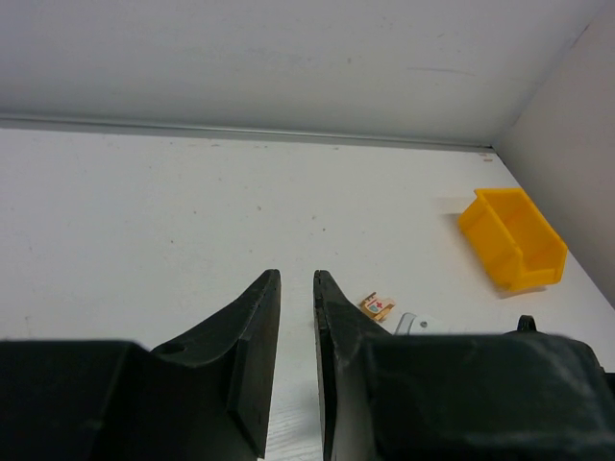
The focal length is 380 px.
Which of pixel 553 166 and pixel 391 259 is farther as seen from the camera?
pixel 553 166

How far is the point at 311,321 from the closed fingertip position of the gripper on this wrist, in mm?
349

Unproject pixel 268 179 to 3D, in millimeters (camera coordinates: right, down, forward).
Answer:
(-68, -92, 611)

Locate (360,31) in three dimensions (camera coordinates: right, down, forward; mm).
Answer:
(82, -333, 607)

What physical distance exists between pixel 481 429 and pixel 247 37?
24.90 inches

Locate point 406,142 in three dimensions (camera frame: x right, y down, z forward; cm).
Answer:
(21.0, -20.2, 81.3)

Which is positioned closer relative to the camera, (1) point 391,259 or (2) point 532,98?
(1) point 391,259

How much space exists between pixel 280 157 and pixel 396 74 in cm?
27.0

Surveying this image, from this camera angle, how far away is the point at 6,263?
417 mm

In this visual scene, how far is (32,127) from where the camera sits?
539mm

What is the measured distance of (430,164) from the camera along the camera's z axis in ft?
2.52

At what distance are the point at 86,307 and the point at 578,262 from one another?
87.0 centimetres

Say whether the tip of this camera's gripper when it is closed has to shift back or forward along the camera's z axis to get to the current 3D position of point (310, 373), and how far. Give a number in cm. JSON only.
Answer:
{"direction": "forward", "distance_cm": 29.6}

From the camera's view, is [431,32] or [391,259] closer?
[391,259]

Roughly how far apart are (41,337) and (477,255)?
0.63 metres

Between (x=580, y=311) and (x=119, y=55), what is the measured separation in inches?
33.34

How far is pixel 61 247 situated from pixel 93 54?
0.927 ft

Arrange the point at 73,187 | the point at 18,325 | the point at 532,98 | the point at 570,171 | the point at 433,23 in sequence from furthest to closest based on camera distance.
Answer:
the point at 532,98 > the point at 570,171 > the point at 433,23 > the point at 73,187 > the point at 18,325

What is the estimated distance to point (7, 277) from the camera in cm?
40.8

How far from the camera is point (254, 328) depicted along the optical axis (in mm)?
93

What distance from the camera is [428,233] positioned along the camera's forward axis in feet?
2.11

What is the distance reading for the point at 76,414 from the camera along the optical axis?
31 mm

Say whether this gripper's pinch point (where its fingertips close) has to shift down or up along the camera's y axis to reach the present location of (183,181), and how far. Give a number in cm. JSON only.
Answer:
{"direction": "up", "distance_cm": 9.8}

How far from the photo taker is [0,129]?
0.52 m

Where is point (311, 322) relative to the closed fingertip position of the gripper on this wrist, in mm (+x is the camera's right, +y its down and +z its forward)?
(8, 95, 335)

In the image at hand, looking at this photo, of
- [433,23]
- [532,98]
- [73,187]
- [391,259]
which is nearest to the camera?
[73,187]

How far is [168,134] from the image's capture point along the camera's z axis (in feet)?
2.02
